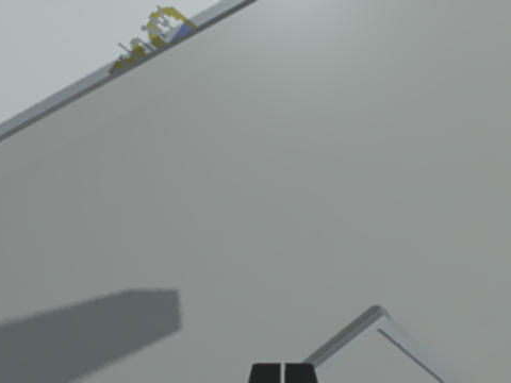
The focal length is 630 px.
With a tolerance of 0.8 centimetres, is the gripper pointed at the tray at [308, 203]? nope
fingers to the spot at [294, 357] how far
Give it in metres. 0.050
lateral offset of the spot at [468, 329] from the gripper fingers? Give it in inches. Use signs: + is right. 2.0
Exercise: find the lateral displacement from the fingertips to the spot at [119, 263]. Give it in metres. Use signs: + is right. -0.040
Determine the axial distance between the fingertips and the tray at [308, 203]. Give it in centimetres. 4.1
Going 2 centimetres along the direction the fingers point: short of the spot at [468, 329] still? yep
